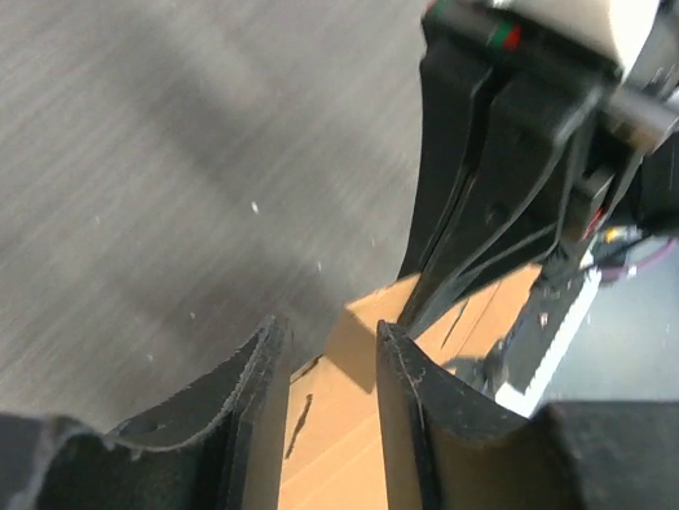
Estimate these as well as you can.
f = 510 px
Q1. The surface at (547,348) — depth?
[1] 0.487 m [2] 0.228 m
A1. 1

Q2. depth from camera for the surface at (58,470)
Use metres.
A2. 0.031 m

Q3. Estimate how far from the lens the surface at (644,312) is.
[1] 0.338 m [2] 0.581 m [3] 0.197 m [4] 0.998 m
A3. 2

Q4. Give me the depth of the surface at (441,310).
[1] 0.390 m [2] 0.119 m [3] 0.216 m
A4. 3

Q5. I want to know how far the surface at (634,373) is from the camera.
[1] 0.349 m [2] 0.566 m
A5. 2

Q6. what depth is the surface at (613,388) at
[1] 0.157 m [2] 0.544 m [3] 0.292 m [4] 1.013 m
A6. 2

Q7. How far back from the lens is the surface at (446,255)?
[1] 0.277 m [2] 0.407 m [3] 0.189 m
A7. 3

